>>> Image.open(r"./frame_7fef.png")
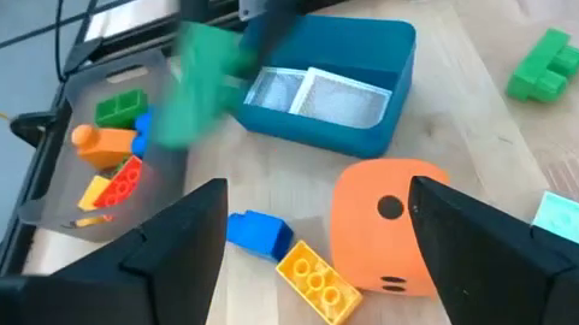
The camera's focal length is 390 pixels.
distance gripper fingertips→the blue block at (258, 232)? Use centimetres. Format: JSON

{"value_cm": 23.9}

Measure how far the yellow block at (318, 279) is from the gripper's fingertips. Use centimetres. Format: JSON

{"value_cm": 22.8}

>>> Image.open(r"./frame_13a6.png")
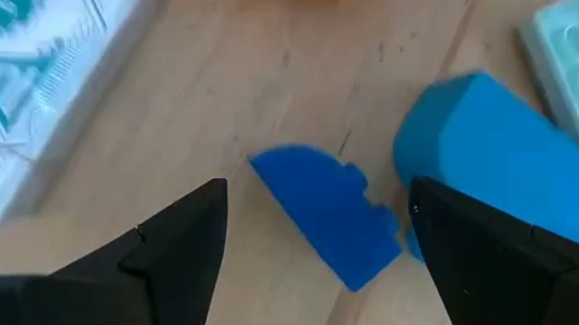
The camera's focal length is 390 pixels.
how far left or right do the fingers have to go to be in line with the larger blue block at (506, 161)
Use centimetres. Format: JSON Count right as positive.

{"right_cm": 5.9}

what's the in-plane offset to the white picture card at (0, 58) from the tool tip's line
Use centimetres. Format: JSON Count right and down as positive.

{"right_cm": -9.0, "down_cm": -3.5}

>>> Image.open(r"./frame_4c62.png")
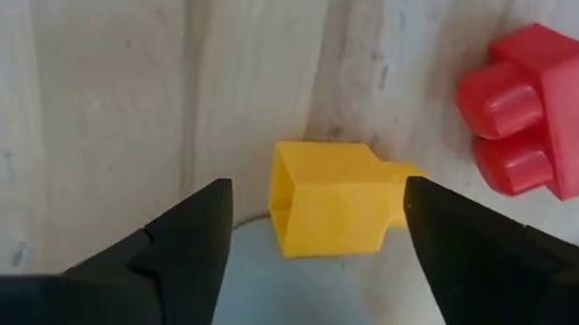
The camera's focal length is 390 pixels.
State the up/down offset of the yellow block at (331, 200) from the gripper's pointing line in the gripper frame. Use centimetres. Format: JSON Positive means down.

{"down_cm": 1.5}

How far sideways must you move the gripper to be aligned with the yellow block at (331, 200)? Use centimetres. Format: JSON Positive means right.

{"right_cm": 0.7}

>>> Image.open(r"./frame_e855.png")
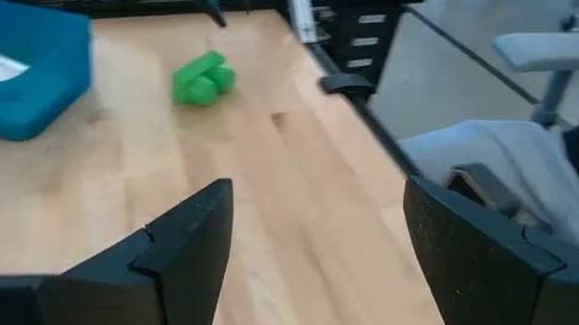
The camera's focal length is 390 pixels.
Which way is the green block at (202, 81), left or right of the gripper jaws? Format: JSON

{"value": "left"}

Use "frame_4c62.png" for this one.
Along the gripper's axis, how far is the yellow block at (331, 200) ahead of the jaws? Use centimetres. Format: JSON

{"value_cm": 1.9}

